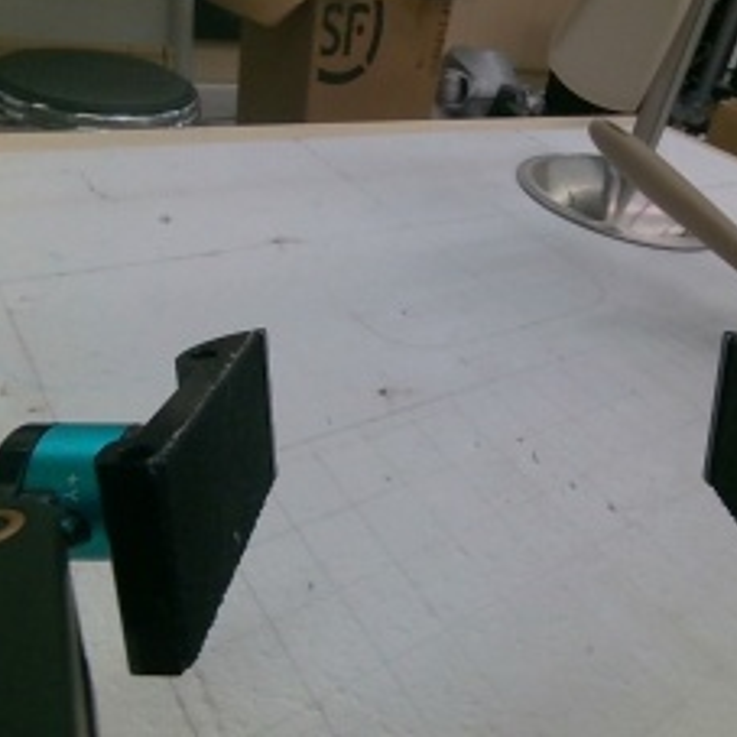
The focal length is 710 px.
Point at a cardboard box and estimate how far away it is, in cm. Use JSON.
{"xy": [342, 53], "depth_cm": 175.5}
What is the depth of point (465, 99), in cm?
245.7
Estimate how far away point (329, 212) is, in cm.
38.2
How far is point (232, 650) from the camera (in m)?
0.170
